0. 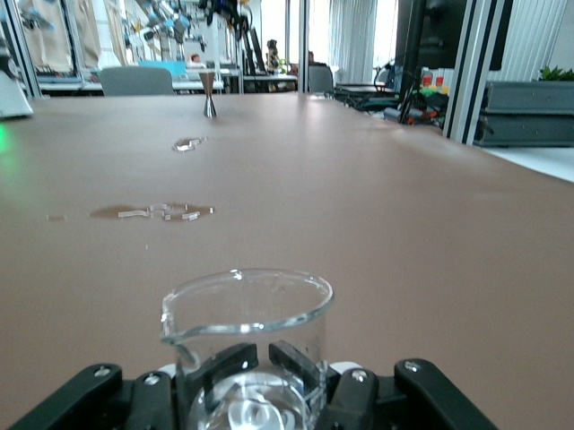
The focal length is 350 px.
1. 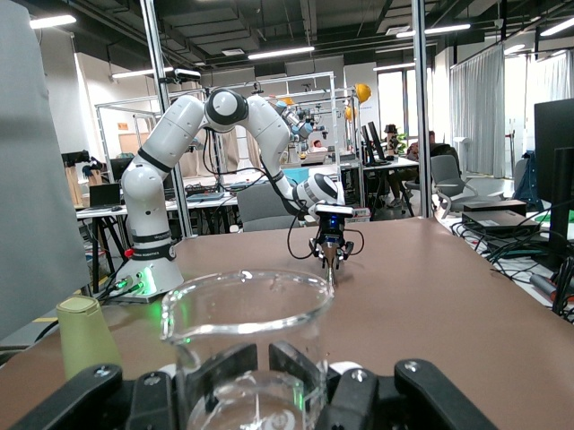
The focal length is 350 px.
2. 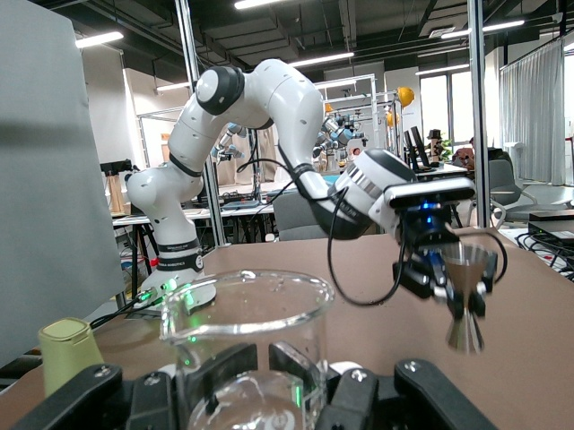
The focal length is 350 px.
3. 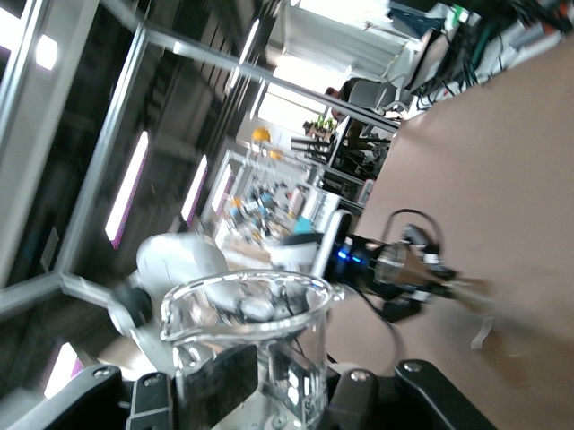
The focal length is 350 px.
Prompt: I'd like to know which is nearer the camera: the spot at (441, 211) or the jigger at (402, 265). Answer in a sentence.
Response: Between the jigger at (402, 265) and the spot at (441, 211), the nearer to the camera turns out to be the jigger at (402, 265).

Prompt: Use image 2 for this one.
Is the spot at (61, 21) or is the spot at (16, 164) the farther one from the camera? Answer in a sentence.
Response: Comparing the spot at (61, 21) with the spot at (16, 164), the object at greater depth is the spot at (61, 21).

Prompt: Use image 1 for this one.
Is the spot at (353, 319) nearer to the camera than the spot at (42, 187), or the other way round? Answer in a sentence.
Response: Between the spot at (42, 187) and the spot at (353, 319), the one closer to the camera is the spot at (353, 319).

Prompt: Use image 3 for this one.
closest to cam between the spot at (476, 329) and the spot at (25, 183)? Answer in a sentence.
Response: Comparing how far the spot at (476, 329) and the spot at (25, 183) are from the camera, the nearer is the spot at (476, 329).

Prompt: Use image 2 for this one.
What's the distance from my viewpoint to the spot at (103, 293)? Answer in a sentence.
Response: The spot at (103, 293) is at a depth of 68in.

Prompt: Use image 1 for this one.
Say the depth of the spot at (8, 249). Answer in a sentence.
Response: Looking through the camera, the spot at (8, 249) is about 55in away.

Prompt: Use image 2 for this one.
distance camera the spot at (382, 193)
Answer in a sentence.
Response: The spot at (382, 193) has a depth from the camera of 20in.

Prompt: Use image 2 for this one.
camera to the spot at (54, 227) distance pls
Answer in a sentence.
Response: The depth at the spot at (54, 227) is 58in.

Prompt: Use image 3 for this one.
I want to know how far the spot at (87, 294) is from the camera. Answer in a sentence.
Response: The spot at (87, 294) lies at roughly 61in from the camera.

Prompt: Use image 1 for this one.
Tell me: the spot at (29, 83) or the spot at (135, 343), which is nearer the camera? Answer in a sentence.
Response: In the comparison between the spot at (29, 83) and the spot at (135, 343), the closer to the camera is the spot at (135, 343).

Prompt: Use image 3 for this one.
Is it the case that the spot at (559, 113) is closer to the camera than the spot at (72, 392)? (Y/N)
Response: N

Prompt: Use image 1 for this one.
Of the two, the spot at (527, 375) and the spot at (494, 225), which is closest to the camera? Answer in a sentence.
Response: Comparing the spot at (527, 375) with the spot at (494, 225), the nearer to the camera is the spot at (527, 375).

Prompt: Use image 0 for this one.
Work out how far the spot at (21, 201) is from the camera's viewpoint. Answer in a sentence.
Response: Looking through the camera, the spot at (21, 201) is about 15in away.

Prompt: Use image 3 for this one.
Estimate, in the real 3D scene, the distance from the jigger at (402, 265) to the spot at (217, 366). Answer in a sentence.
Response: Going straight from the jigger at (402, 265) to the spot at (217, 366) covers 13in.

